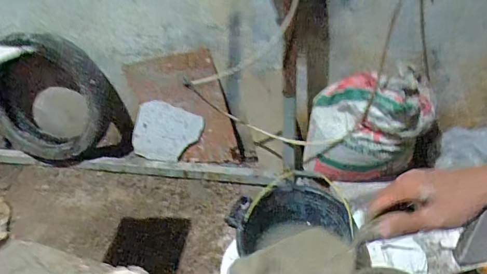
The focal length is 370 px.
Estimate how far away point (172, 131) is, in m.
1.411
